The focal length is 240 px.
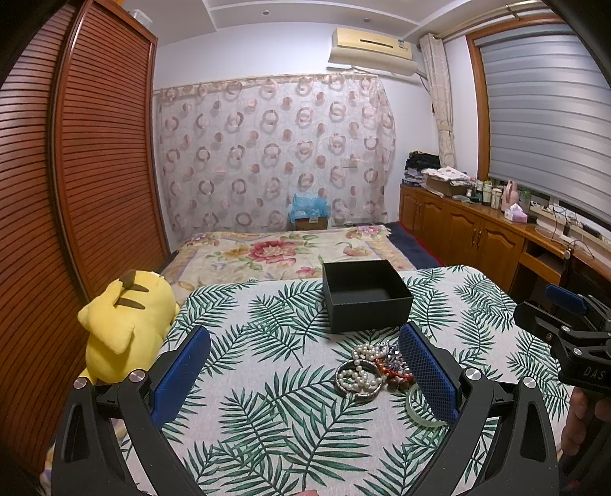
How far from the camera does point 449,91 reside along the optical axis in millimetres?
1516

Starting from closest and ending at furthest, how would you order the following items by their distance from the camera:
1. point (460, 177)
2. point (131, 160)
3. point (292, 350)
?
point (292, 350) → point (131, 160) → point (460, 177)

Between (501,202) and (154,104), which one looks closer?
(501,202)

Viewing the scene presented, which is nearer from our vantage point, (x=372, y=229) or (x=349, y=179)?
(x=372, y=229)

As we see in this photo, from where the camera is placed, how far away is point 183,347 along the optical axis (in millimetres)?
86

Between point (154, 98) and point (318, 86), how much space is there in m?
1.602

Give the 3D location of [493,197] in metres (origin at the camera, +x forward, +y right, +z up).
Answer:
(1.318, 1.439, 0.473)

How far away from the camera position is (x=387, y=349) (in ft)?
0.989

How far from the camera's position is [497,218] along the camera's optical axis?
110.9 cm

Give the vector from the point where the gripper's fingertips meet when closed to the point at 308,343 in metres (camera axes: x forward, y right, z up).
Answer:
(0.201, 0.005, -0.088)

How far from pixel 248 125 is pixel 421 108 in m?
1.810

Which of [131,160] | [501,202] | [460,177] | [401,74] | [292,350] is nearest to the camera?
[292,350]

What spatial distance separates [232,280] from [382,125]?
6.608 ft

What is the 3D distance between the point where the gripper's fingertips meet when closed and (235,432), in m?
0.188

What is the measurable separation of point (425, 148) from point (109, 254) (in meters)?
2.747

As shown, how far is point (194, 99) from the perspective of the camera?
163.4cm

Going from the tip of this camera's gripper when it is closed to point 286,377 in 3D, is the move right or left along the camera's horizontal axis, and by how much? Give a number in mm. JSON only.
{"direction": "left", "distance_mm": 23}

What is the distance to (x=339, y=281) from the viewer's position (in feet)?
1.458

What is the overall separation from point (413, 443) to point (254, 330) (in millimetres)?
283

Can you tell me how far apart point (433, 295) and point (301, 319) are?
0.265 m

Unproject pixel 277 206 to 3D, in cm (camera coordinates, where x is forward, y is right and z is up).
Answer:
(220.2, -26.9, 51.2)

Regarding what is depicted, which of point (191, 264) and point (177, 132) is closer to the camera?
point (191, 264)

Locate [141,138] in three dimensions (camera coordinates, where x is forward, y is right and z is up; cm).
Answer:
(89.1, -86.5, 64.1)

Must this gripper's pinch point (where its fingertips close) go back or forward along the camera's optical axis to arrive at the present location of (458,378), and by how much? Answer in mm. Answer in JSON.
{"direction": "back", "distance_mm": 67}

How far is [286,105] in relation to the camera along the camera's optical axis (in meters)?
1.814

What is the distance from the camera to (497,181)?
1.437 m

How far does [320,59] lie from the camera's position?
1.635 m
